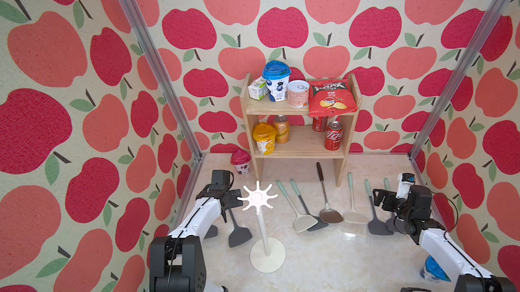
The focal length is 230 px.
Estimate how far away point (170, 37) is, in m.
0.832
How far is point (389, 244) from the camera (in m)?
0.911
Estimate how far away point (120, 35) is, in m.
0.712
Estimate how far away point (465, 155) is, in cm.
90.0
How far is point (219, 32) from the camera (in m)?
0.826
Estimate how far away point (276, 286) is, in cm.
81.3
